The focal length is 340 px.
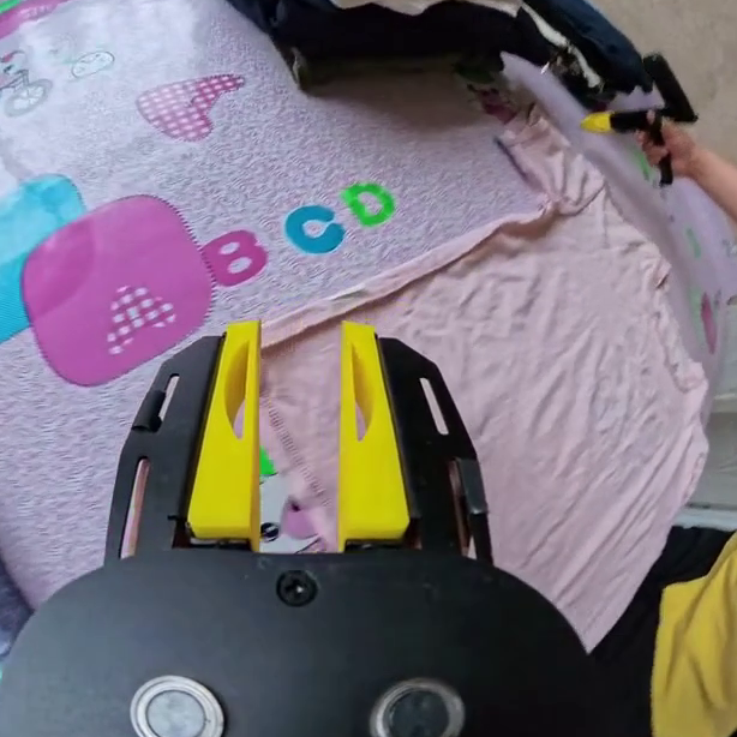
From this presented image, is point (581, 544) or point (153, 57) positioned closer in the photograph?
point (153, 57)

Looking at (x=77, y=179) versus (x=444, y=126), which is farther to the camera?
(x=444, y=126)

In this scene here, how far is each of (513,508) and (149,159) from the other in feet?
1.27

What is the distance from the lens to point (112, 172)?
164 millimetres

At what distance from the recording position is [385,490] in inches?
2.89

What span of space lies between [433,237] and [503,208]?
9.7 cm

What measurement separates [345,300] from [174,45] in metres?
0.30

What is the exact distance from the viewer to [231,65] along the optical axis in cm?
20.0

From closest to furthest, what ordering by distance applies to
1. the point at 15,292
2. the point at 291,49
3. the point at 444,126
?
the point at 15,292 → the point at 291,49 → the point at 444,126

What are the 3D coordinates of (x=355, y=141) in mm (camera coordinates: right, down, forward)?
(-5, -186, 236)

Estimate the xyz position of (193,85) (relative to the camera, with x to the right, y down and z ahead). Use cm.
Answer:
(-13.8, -23.4, 18.8)

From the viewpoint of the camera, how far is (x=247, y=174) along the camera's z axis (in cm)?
20.2

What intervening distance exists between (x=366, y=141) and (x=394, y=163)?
3.1cm

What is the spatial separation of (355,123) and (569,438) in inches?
13.31

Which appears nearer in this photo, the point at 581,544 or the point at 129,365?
the point at 129,365

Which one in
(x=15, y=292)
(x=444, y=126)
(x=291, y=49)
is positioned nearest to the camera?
(x=15, y=292)

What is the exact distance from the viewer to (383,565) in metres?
0.05

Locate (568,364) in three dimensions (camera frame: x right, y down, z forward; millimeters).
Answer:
(188, 0, 289)

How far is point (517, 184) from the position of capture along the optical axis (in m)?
0.30

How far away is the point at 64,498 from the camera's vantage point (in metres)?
0.15

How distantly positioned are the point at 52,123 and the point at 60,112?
0.01m

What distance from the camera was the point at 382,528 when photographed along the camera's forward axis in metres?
0.07

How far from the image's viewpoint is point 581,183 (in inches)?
13.75
